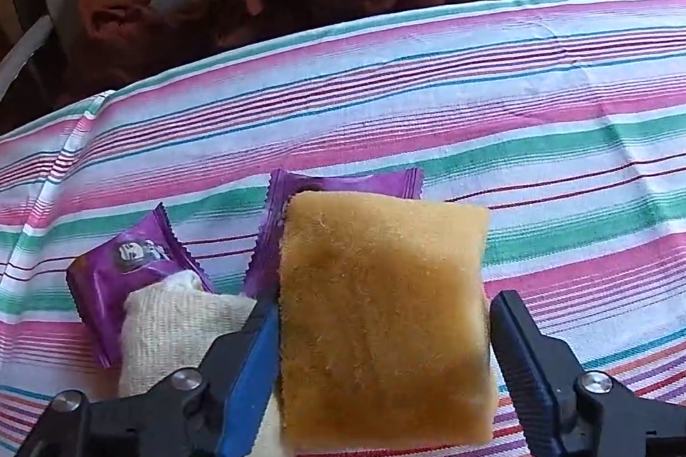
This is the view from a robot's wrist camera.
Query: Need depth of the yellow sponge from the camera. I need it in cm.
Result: about 10cm
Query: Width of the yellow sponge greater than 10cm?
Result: nope
